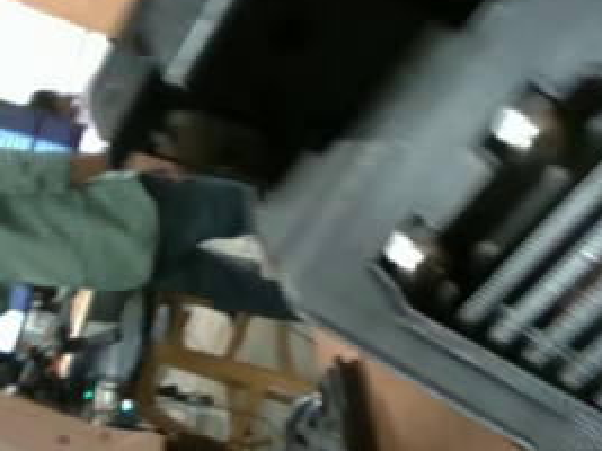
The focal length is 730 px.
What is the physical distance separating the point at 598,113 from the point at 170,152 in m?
0.056

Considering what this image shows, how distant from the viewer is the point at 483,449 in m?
0.396

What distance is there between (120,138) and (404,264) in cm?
4.2

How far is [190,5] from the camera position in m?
0.094

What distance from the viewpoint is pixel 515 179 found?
0.290 feet

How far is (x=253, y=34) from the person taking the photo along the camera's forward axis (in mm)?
95

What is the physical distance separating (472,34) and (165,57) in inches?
1.53

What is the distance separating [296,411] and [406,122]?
1.610 ft

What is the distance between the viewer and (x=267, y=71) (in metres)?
0.098

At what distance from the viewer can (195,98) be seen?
100 mm

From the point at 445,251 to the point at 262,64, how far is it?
3.4cm

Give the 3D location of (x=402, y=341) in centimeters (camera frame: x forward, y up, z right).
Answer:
(9.7, -1.6, 1.3)

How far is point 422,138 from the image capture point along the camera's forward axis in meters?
0.093

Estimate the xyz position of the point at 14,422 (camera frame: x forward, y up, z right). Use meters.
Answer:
(0.355, -0.099, -0.143)

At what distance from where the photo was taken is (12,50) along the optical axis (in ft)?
10.881

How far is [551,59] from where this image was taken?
0.082 meters

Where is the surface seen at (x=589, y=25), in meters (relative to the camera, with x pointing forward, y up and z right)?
(0.080, 0.021, 0.030)

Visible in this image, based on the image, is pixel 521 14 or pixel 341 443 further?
pixel 341 443
